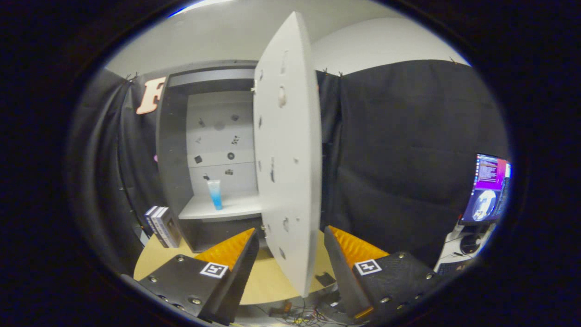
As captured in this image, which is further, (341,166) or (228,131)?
(341,166)

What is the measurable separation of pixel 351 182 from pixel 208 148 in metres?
1.063

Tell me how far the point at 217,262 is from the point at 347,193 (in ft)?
4.125

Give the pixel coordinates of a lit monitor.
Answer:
(487, 190)

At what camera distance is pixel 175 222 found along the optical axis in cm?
40.1

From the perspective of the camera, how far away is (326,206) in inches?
51.48

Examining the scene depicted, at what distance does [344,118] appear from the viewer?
1.197m

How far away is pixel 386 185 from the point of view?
2.914 feet

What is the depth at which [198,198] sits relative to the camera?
0.622 m

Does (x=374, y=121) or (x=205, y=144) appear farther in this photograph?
(x=374, y=121)

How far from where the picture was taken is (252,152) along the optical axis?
0.773m

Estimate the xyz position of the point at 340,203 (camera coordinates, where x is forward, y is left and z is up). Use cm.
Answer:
(126.5, -44.9, -41.1)

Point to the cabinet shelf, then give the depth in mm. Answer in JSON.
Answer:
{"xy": [227, 207], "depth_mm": 544}

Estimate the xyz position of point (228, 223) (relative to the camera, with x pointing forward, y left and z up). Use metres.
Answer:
(0.708, 0.338, -0.363)

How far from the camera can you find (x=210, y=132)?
2.260 ft

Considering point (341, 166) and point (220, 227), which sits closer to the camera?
point (220, 227)

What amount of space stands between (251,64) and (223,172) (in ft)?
1.943

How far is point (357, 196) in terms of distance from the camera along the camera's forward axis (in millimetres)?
1103

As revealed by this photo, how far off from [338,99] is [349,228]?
1323mm
